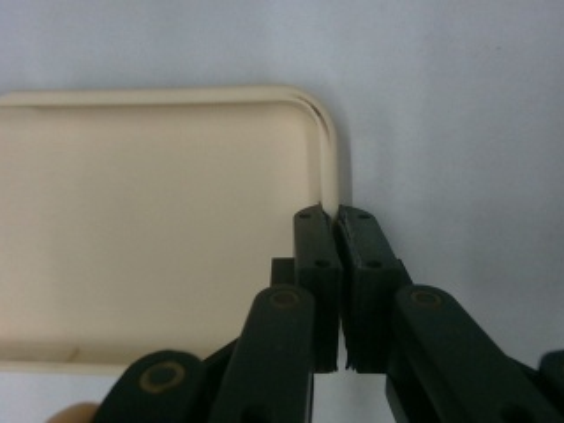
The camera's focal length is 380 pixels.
Q: How far back from the lens is the spot at (103,71)? Measure in metres. Leave out the unit.
A: 0.122
Q: Seen from the camera, which is farther off, the spot at (267,217) or the spot at (140,71)?
A: spot at (140,71)
Q: Depth to the spot at (531,111), please. Measure in metres. Leave out the unit.
A: 0.095
